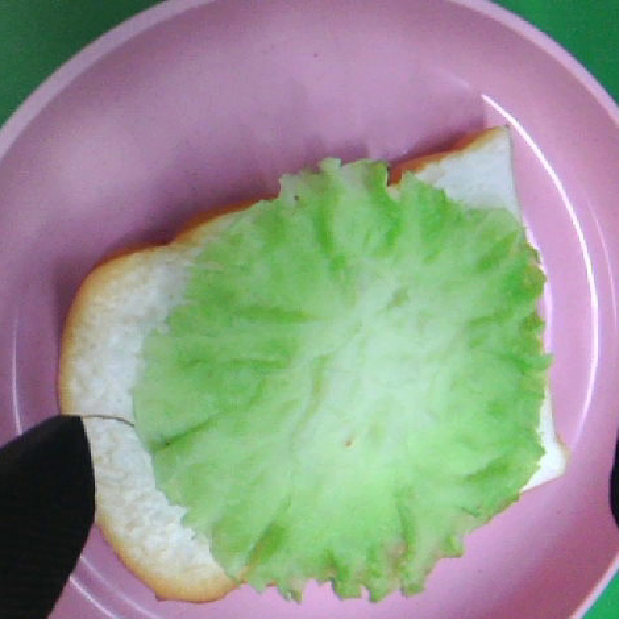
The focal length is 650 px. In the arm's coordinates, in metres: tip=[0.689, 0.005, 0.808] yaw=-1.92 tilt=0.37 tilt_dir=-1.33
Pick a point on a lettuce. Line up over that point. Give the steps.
Lettuce: at (343, 408)
Where the gripper would land: (288, 378)
Offset right in the picture ≈ 0.014 m
Offset up in the picture ≈ -0.010 m
Picture right, in the arm's axes = (cos(yaw), sin(yaw)) = (cos(-1.92), sin(-1.92)) = (-0.342, -0.940)
Picture up, in the arm's axes = (-sin(yaw), cos(yaw)) = (0.940, -0.342)
Move = offset right × picture right + offset up × picture up = 0.014 × (-0.342, -0.940) + (-0.010) × (0.940, -0.342) = (-0.014, -0.010) m
New position = tip + move = (0.689, 0.005) + (-0.014, -0.010) = (0.675, -0.005) m
Distance to move = √((-0.014)² + (-0.010)²) = 0.017 m
Lined up already (within 0.02 m)? 0.017 < 0.02, so yes
